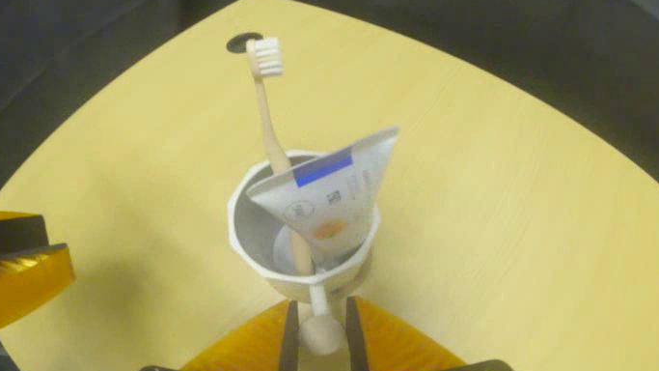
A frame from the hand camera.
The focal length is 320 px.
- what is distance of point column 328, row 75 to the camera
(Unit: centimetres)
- The depth is 33.3 centimetres.
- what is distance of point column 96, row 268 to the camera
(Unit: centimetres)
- The depth is 23.5 centimetres.
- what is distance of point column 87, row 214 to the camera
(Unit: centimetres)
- The depth is 26.2 centimetres.
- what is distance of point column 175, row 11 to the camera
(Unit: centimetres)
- The depth is 57.3 centimetres.
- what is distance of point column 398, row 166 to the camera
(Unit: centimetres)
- The depth is 27.3 centimetres.
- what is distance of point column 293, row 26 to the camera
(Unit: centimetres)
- The depth is 38.8 centimetres.
